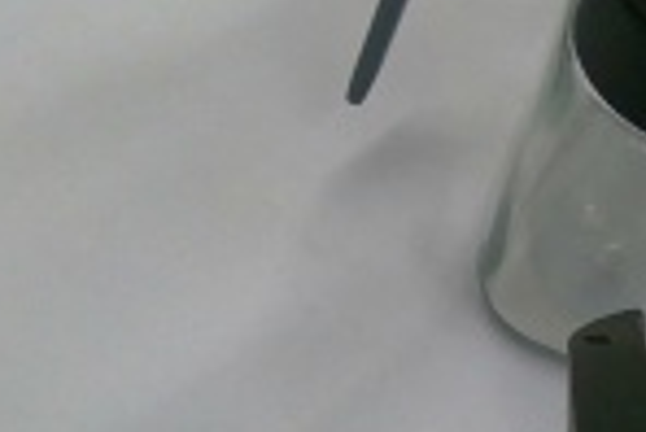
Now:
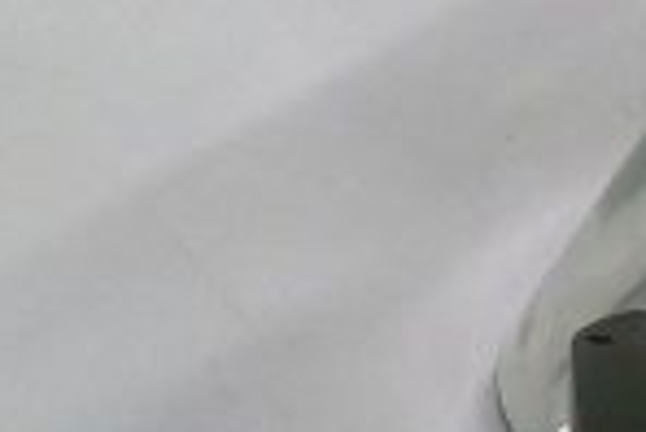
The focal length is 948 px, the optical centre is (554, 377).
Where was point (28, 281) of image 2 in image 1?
[157, 228]
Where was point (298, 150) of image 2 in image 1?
[356, 119]
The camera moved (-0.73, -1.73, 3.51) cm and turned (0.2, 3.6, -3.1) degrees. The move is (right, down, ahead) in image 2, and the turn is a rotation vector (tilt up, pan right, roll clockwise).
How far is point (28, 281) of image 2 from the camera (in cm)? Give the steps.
Match in image 1: (157, 228)
Lens distortion: small
Without the rotation = (157, 228) rotated by (-0.2, -3.6, 3.1) degrees = (94, 204)
Parallax in y = 204 − 281 = -77 px
Pixels from centre = 204 − 377 = -173 px
Depth = (focal length × move down − pixels from centre × move ahead) / parallax = (948 × (-1.73) − (-173) × 3.51) / (-77) = (-1640.04 − (-607.23)) / (-77) = -1032.81 / (-77) = 13.4 cm
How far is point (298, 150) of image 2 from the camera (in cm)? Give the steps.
Match in image 1: (356, 119)
Lens distortion: small
Without the rotation = (356, 119) rotated by (-0.2, -3.6, 3.1) degrees = (308, 107)
Parallax in y = 107 − 150 = -43 px
Pixels from centre = 107 − 377 = -270 px
Depth = (focal length × move down − pixels from centre × move ahead) / parallax = (948 × (-1.73) − (-270) × 3.51) / (-43) = (-1640.04 − (-947.7)) / (-43) = -692.34 / (-43) = 16.1 cm
